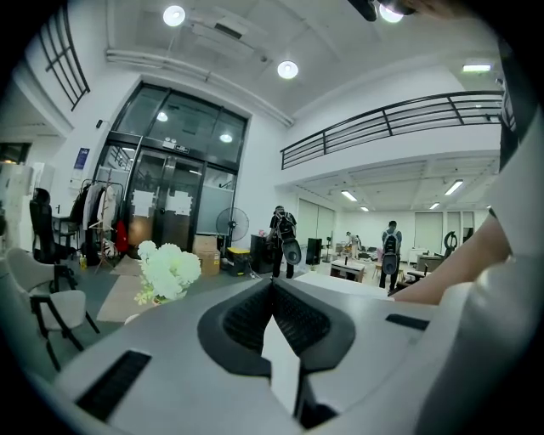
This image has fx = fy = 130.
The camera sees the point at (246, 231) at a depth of 3.5 m.
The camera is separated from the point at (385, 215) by 5.7 m.
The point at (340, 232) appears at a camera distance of 7.4 m.
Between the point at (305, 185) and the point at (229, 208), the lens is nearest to the point at (229, 208).
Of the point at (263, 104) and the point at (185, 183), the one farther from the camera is the point at (263, 104).
